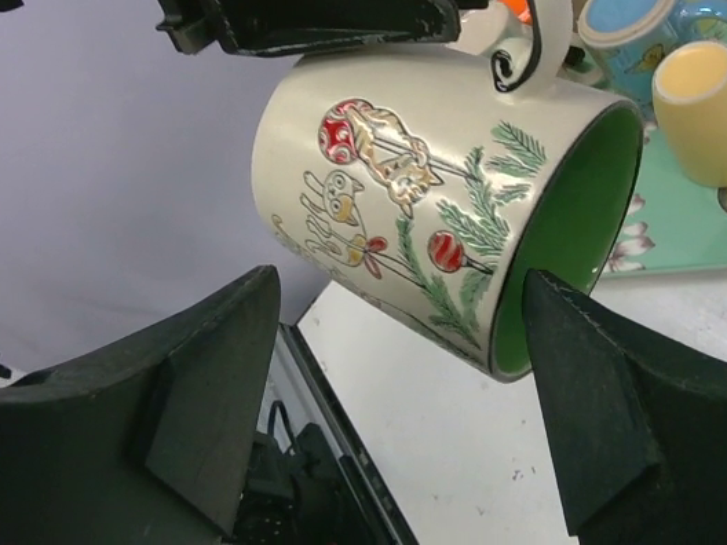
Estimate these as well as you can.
[request] Should the gripper move right or left so that it ends up closer to the green floral tray at column 685, row 227?
[reply] right
[request] answer left or right: which way must the blue mug move to be horizontally centred in the image?
[reply] left
[request] Ignoring left and right, is the green floral tray at column 685, row 227 up or down from the blue mug in the picture?
[reply] down
[request] fingertips past the blue mug after moving the gripper 80 cm forward?
[reply] yes
